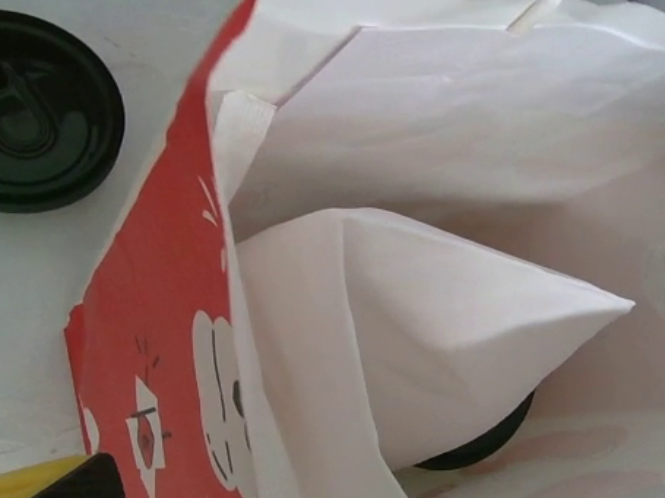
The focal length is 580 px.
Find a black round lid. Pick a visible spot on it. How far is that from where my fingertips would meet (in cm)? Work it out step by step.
Where the fingertips would meet: pixel (404, 487), depth ≈ 9.3 cm
Black round lid: pixel (32, 116), depth ≈ 27.3 cm
Forward = object depth - fingertip depth = 27.3 - 9.3 = 18.0 cm
Right of the fingertips ≈ -17.7 cm
Down from the fingertips ≈ -10.9 cm
Straight-line distance = sqrt(forward^2 + right^2 + down^2) = sqrt(18.0^2 + (-17.7)^2 + (-10.9)^2) = 27.5 cm
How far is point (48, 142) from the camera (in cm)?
27.5
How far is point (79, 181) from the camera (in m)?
0.27
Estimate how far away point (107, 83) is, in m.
0.28
